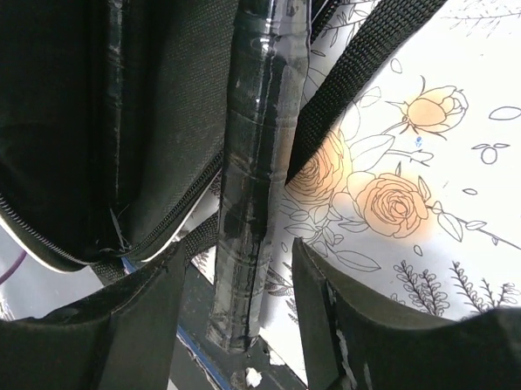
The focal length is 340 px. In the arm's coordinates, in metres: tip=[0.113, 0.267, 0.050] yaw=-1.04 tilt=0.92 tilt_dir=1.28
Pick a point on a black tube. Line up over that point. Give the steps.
Black tube: at (270, 58)
Spot straight below the gripper: (238, 248)
Offset right in the picture ~ 0.026 m
Offset up in the picture ~ 0.073 m
Picture right, in the arm's axes = (cos(yaw), sin(yaw)) = (cos(-1.04), sin(-1.04)) = (0.506, -0.862)
Picture up, in the arm's axes = (-sin(yaw), cos(yaw)) = (0.862, 0.506)
Move = offset right * picture right + offset up * picture up = 0.026 * (0.506, -0.862) + 0.073 * (0.862, 0.506) = (0.076, 0.015) m
Goal = tip + move = (0.113, 0.267) + (0.076, 0.015) = (0.189, 0.282) m
Length of the move = sqrt(0.076**2 + 0.015**2) = 0.077 m
Lined up before moving (within 0.02 m)? 0.077 >= 0.02, so no
